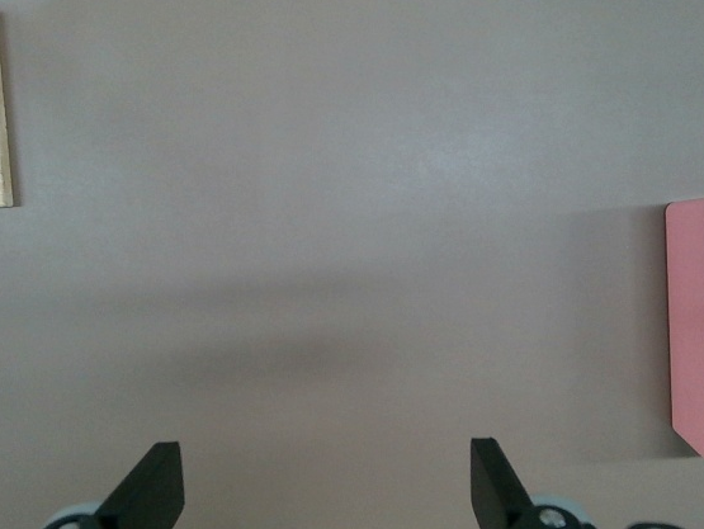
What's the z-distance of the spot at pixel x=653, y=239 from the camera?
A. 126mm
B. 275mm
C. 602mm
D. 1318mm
C. 602mm

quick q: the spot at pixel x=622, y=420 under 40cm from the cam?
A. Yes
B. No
B. No

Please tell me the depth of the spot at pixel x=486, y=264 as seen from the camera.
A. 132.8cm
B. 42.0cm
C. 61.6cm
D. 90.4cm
C. 61.6cm

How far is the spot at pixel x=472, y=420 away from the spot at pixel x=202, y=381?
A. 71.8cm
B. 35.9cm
B. 35.9cm

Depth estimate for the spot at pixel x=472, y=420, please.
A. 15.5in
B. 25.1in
B. 25.1in

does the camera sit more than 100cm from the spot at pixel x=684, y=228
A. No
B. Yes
A. No

